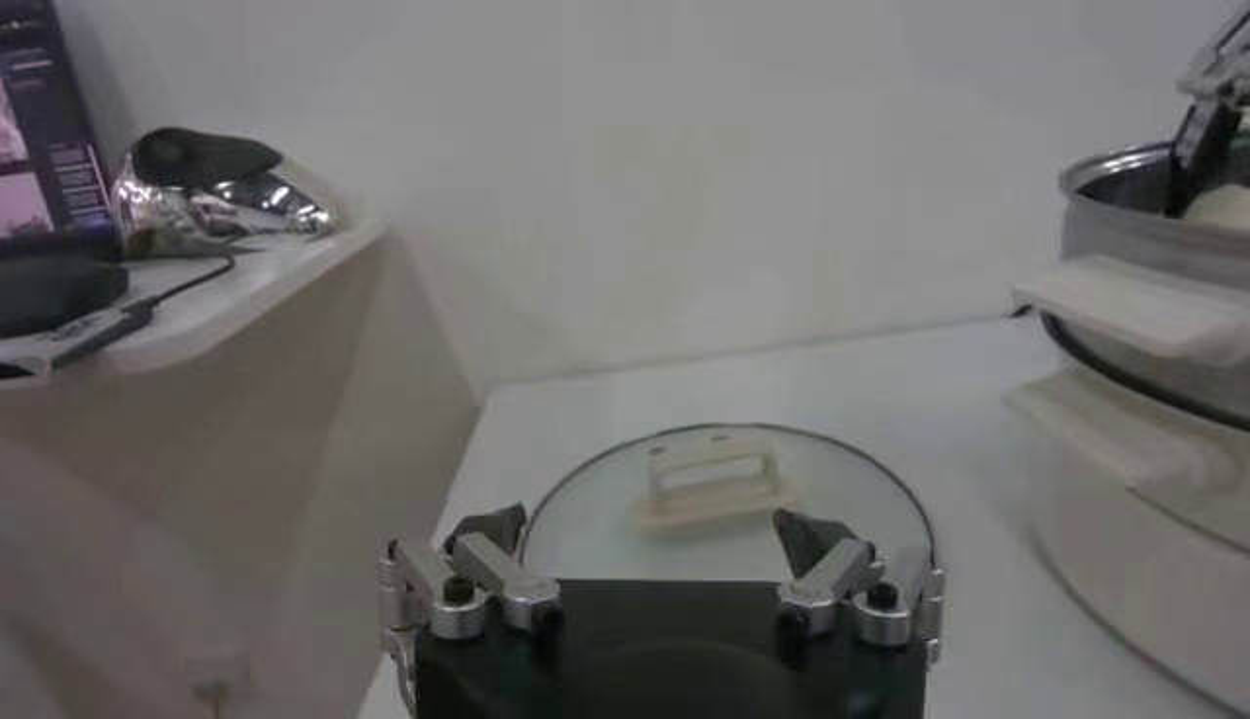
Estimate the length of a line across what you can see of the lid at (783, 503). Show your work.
True span ≈ 27.9 cm
Edges: (544, 500), (919, 505)
Span in pixels = sqrt((919 - 544)^2 + (505 - 500)^2) = 375 px
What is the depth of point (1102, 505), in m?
0.316
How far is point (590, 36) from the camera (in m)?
0.589
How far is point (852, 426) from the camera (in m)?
0.551
